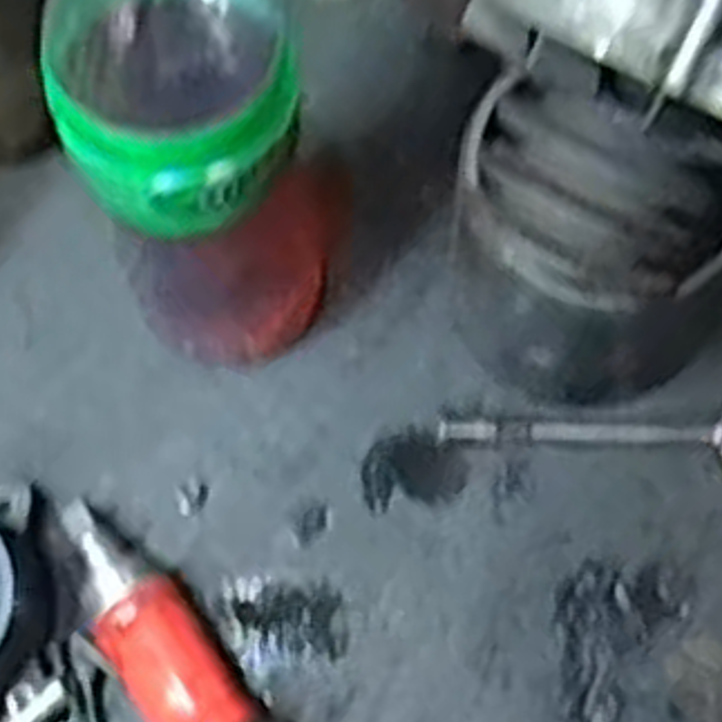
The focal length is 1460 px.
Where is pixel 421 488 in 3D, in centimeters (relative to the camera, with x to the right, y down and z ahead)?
(2.5, 5.3, 60.7)

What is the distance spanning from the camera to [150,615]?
557mm

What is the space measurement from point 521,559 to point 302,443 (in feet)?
0.34

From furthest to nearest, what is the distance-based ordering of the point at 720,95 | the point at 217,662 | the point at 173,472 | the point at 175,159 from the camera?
the point at 173,472 → the point at 217,662 → the point at 175,159 → the point at 720,95

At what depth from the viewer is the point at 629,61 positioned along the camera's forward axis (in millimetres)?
417

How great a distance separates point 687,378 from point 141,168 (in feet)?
0.87

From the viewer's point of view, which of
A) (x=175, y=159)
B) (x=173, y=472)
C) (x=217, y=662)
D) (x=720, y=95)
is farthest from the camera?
(x=173, y=472)

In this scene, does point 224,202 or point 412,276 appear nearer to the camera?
point 224,202

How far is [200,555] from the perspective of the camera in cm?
60.3

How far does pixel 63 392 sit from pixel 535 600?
21.9 cm

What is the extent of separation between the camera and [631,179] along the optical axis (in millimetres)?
465

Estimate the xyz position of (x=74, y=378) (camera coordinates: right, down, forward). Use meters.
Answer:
(-0.122, 0.008, 0.630)

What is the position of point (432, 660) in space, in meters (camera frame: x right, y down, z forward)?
(0.029, 0.122, 0.587)

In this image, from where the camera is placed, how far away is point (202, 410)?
62.5 cm

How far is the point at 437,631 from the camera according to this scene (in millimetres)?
590

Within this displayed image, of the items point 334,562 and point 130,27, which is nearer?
point 130,27

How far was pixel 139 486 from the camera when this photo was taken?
61.4 centimetres

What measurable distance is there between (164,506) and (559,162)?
9.35 inches

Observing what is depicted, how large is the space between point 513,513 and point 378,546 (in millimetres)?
58

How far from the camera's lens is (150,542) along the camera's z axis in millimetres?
603

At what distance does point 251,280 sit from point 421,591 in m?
0.15

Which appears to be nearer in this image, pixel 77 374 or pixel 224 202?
pixel 224 202

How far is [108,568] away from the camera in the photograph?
22.77 inches
